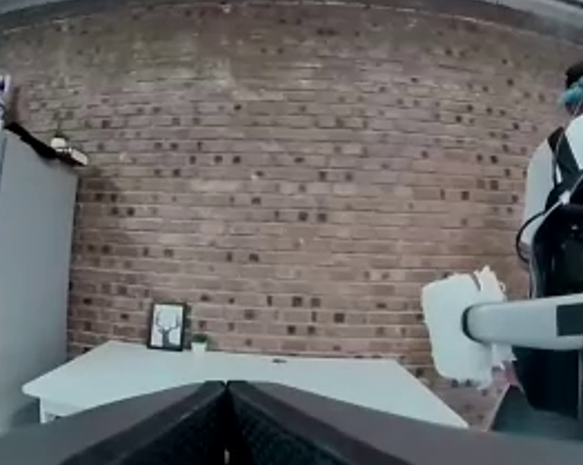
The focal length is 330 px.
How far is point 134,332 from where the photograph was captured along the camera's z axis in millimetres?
1311

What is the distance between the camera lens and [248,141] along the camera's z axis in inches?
55.85

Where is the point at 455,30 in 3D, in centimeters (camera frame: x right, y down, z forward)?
(89.6, -104.3, 158.0)

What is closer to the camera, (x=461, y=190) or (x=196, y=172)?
(x=196, y=172)

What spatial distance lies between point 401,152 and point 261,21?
0.911 metres

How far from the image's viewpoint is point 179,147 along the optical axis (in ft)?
4.544

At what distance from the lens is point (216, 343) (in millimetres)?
1345

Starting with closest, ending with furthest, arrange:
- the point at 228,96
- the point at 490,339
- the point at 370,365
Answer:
1. the point at 490,339
2. the point at 370,365
3. the point at 228,96

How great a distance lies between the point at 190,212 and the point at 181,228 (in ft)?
0.252

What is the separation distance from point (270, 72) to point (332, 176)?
56.0 cm

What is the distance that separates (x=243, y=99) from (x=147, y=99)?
0.447 metres

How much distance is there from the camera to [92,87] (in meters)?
1.362

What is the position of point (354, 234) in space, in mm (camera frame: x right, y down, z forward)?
(268, 10, 1437)

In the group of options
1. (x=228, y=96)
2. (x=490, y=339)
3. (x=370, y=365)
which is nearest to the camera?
(x=490, y=339)

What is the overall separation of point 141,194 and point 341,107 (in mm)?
971

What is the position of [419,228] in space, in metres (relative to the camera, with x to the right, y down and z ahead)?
(0.560, -0.018, 1.471)

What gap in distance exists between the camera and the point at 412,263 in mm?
1456

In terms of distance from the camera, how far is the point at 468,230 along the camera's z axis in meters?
1.497

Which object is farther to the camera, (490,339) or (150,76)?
(150,76)

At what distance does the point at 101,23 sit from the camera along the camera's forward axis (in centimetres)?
139.1

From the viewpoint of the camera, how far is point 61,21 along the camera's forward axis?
4.491 ft

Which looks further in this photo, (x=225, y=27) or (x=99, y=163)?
(x=225, y=27)

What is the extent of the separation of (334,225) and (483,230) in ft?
2.338
